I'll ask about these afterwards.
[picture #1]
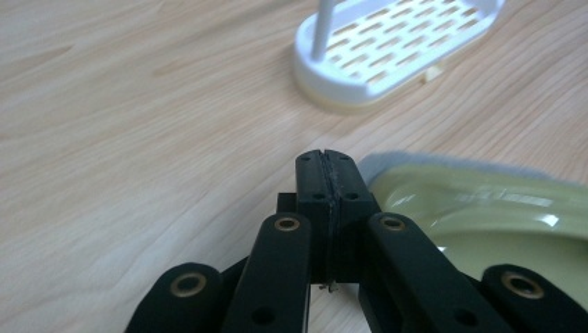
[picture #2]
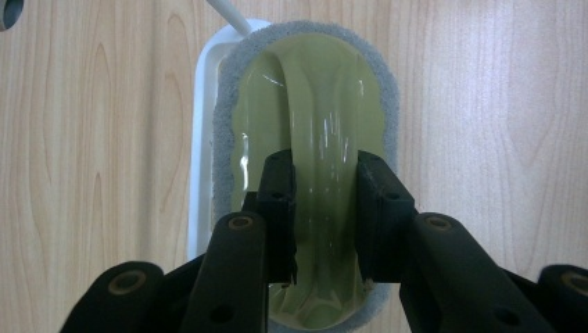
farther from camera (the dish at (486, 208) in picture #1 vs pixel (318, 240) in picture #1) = The dish at (486, 208) in picture #1.
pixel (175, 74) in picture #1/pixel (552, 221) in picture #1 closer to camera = Pixel (552, 221) in picture #1.
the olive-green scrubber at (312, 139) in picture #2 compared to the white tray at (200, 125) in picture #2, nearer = The olive-green scrubber.
